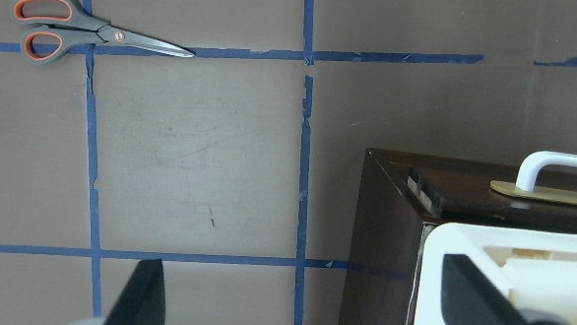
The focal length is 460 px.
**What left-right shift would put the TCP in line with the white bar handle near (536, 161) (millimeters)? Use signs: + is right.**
188

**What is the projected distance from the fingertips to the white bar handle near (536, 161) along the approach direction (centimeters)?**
17.6

